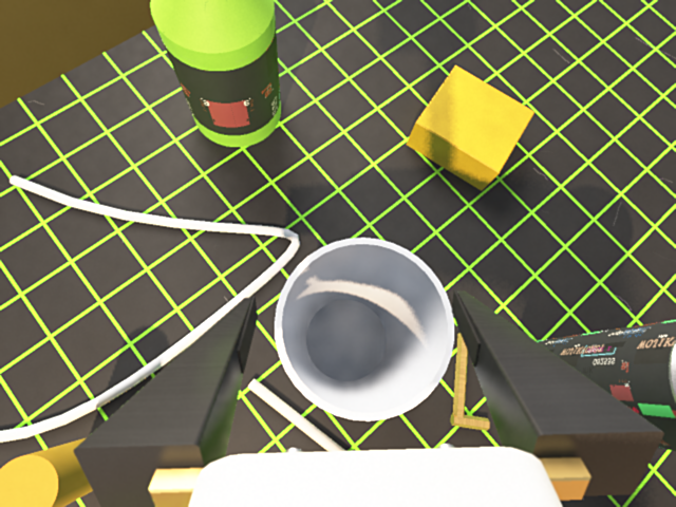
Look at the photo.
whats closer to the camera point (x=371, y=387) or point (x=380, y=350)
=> point (x=371, y=387)
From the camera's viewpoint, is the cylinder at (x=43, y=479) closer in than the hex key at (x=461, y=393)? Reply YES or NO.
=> YES
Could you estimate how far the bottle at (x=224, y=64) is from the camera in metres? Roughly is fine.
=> 0.23 meters
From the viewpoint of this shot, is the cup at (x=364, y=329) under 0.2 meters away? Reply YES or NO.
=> NO
